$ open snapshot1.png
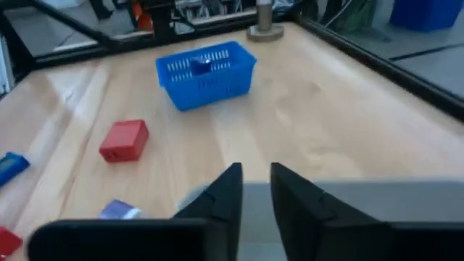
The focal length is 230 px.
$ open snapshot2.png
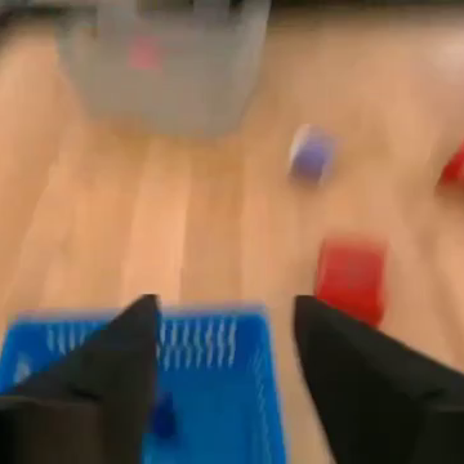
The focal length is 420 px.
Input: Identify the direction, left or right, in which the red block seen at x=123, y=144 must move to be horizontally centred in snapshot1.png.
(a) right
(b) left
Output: a
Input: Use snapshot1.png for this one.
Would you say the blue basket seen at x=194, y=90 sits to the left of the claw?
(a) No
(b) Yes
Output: b
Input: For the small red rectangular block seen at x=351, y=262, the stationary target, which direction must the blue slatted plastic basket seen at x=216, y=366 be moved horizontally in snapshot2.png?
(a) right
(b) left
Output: a
